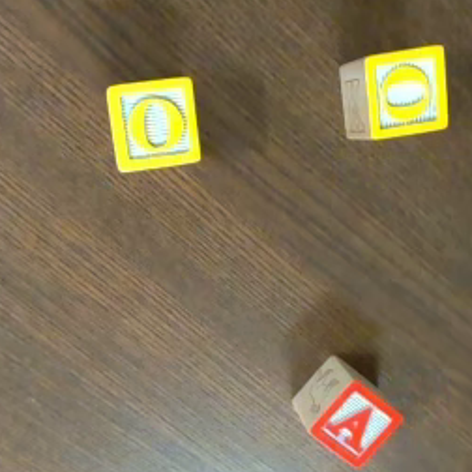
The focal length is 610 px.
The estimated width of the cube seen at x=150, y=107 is 1 inch.
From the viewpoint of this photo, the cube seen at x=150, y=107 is 8 inches away.
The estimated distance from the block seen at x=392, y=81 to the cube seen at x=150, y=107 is 3 inches.
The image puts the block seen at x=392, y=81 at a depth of 9 inches.
